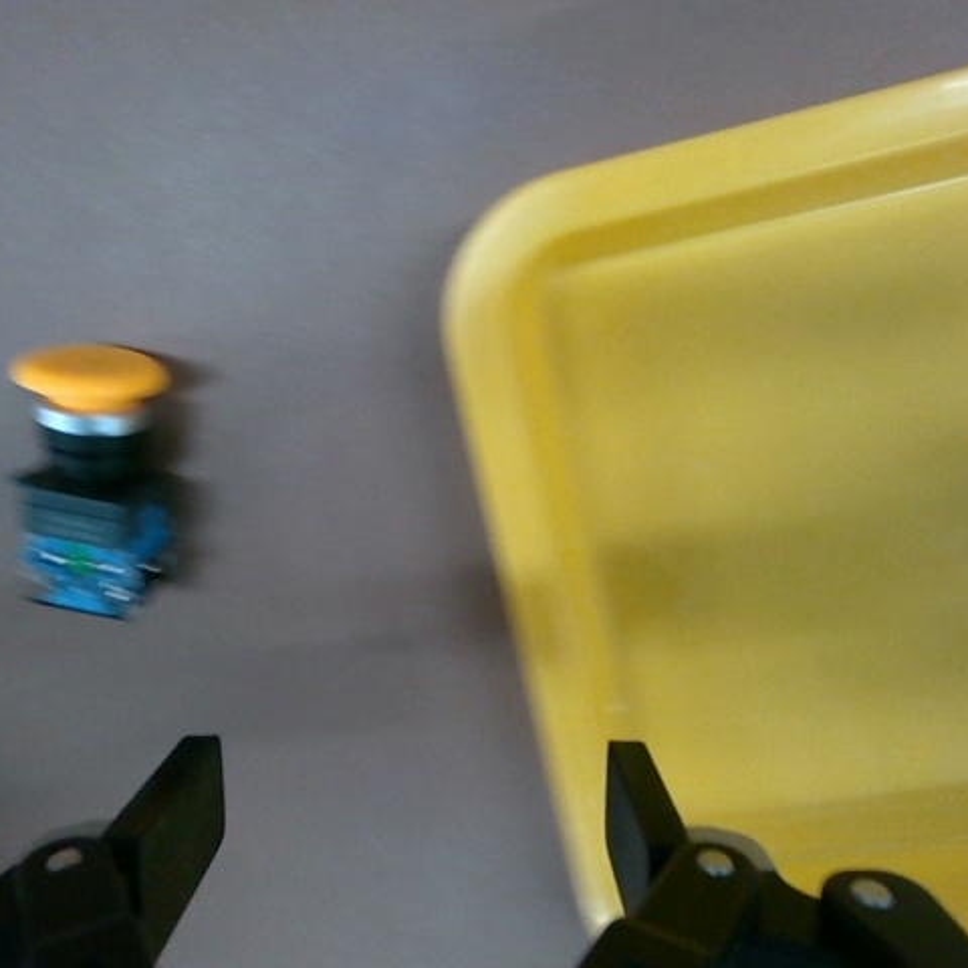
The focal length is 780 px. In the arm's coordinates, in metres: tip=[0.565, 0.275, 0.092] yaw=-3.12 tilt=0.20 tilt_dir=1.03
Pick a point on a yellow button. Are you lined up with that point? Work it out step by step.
Yellow button: pixel (85, 378)
Spot straight below the gripper: (468, 586)
Error right in the image: about -0.101 m
Error up in the image: about 0.073 m
Image right, in the arm's axes = (cos(yaw), sin(yaw)) = (cos(-3.12), sin(-3.12)) = (-1.000, -0.022)
Image up, in the arm's axes = (-sin(yaw), cos(yaw)) = (0.022, -1.000)
Move = error right * image right + error up * image up = -0.101 * (-1.000, -0.022) + 0.073 * (0.022, -1.000) = (0.103, -0.071) m
Goal = tip + move = (0.565, 0.275) + (0.103, -0.071) = (0.668, 0.204) m
Distance to move = sqrt(0.103^2 + (-0.071)^2) = 0.125 m
Lined up (within 0.02 m)? 0.125 >= 0.02, so no
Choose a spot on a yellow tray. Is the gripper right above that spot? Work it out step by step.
Yellow tray: pixel (783, 364)
Spot straight below the gripper: (468, 586)
Error right in the image: about 0.093 m
Error up in the image: about 0.073 m
Image right, in the arm's axes = (cos(yaw), sin(yaw)) = (cos(-3.12), sin(-3.12)) = (-1.000, -0.022)
Image up, in the arm's axes = (-sin(yaw), cos(yaw)) = (0.022, -1.000)
Move = error right * image right + error up * image up = 0.093 * (-1.000, -0.022) + 0.073 * (0.022, -1.000) = (-0.091, -0.075) m
Goal = tip + move = (0.565, 0.275) + (-0.091, -0.075) = (0.474, 0.200) m
Distance to move = sqrt((-0.091)^2 + (-0.075)^2) = 0.118 m
Lined up (within 0.02 m)? 0.118 >= 0.02, so no
